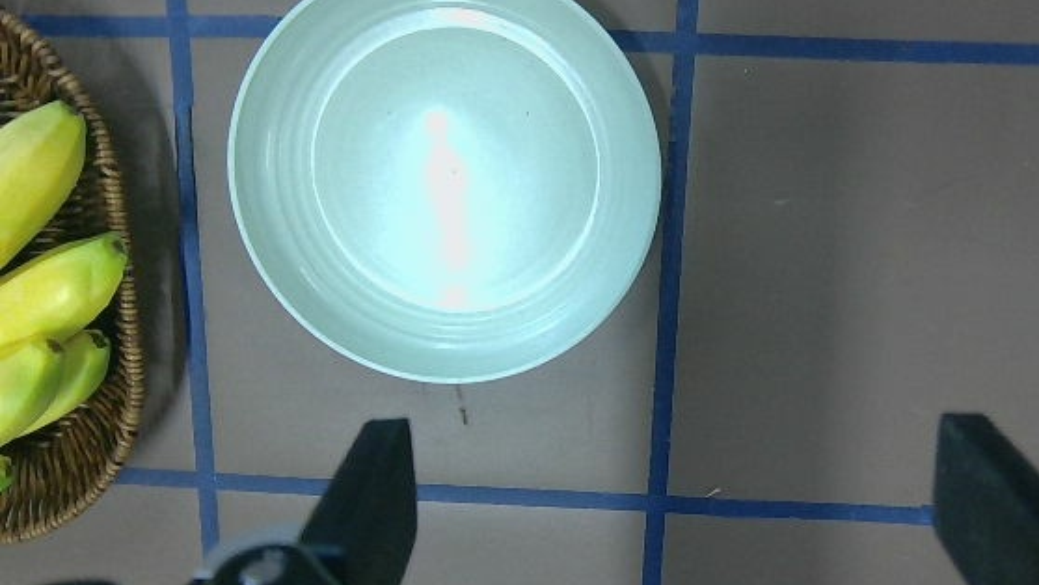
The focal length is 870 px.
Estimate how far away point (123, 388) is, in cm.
41.5
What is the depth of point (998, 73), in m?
0.40
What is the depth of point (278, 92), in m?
0.40
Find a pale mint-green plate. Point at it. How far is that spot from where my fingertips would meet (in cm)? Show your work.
Where the fingertips would meet: pixel (673, 439), depth ≈ 15.9 cm
Pale mint-green plate: pixel (444, 176), depth ≈ 41.5 cm
Ahead = object depth − fingertip depth = 41.5 − 15.9 = 25.6 cm
Right of the fingertips ≈ -9.1 cm
Down from the fingertips ≈ -6.3 cm
Straight-line distance = √(ahead² + right² + down²) = √(25.6² + (-9.1)² + (-6.3)²) = 27.9 cm
